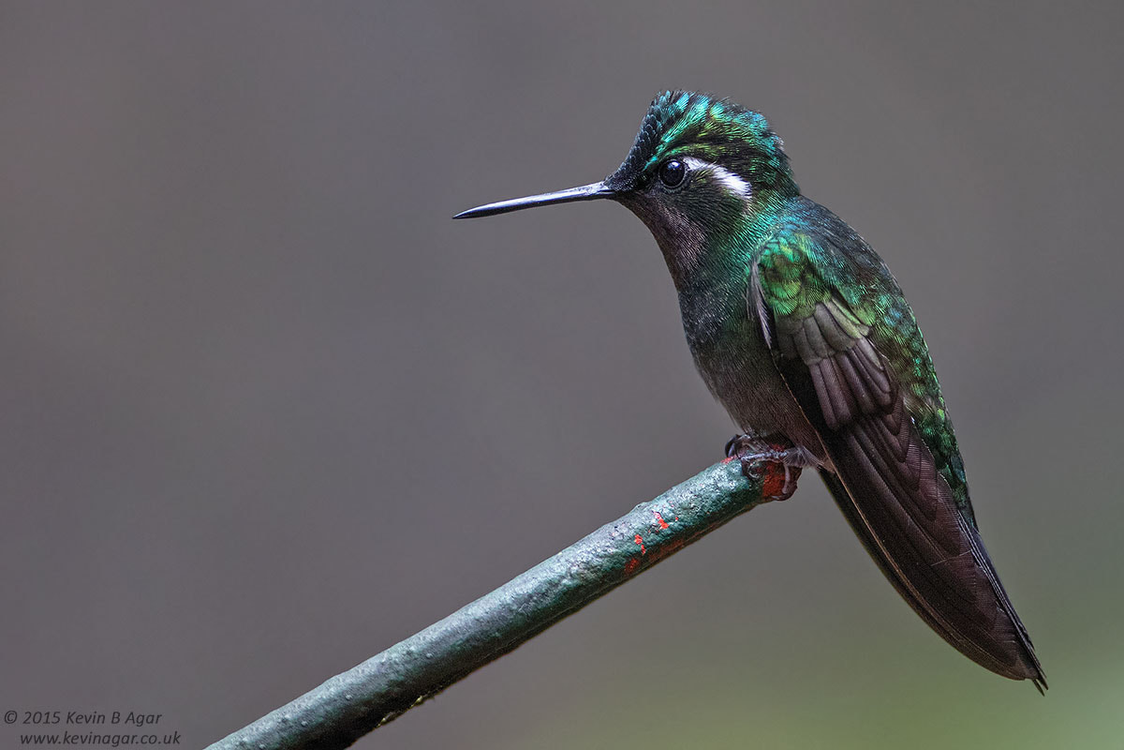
- the hummingbird width across: 26 mm.
- depth to the hummingbird: 188 mm.
